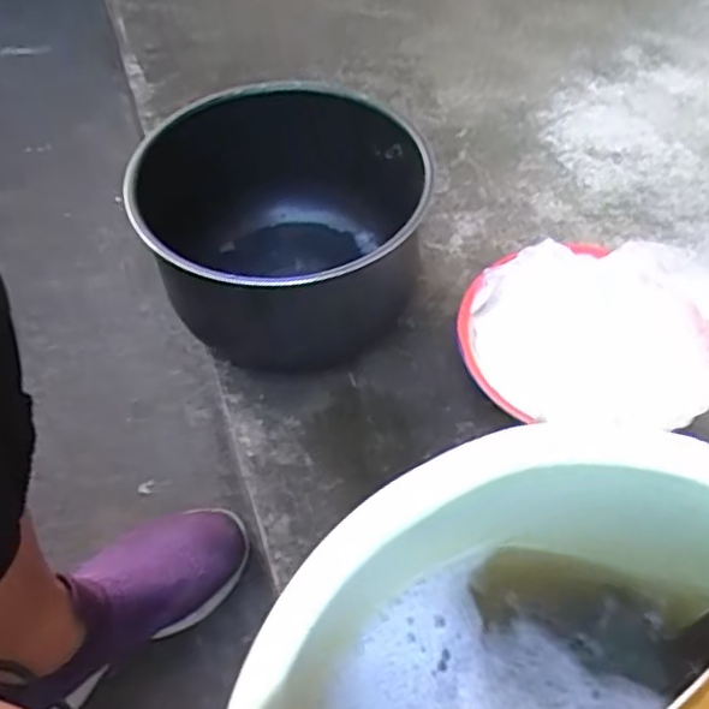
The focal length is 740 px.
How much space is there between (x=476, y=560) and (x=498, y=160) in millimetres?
519

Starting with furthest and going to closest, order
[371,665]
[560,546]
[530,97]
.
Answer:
[530,97] → [560,546] → [371,665]

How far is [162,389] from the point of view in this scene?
798 mm

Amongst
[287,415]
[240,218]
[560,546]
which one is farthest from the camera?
[240,218]

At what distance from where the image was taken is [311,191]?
0.711 metres

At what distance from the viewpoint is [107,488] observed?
0.726 metres

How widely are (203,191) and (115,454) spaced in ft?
0.911

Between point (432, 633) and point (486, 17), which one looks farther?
point (486, 17)

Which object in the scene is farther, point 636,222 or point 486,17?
point 486,17

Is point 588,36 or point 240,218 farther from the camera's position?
point 588,36

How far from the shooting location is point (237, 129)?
2.132 feet

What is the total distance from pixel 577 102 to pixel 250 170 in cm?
42.9

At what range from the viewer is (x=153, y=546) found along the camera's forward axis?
63.1 centimetres

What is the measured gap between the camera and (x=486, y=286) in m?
0.586

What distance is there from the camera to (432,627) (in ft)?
1.314

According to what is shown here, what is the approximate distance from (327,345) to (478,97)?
43.2cm

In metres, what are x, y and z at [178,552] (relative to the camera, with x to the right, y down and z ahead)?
(-0.149, 0.168, 0.630)

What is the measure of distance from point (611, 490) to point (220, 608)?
14.95 inches

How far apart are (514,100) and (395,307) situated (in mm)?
384

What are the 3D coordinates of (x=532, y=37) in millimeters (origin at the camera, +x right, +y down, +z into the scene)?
(236, -419, 983)

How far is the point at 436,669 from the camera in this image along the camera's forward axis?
1.274ft

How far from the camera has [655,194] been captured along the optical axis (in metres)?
0.775

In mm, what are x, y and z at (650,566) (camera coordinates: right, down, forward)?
(174, 125, 436)
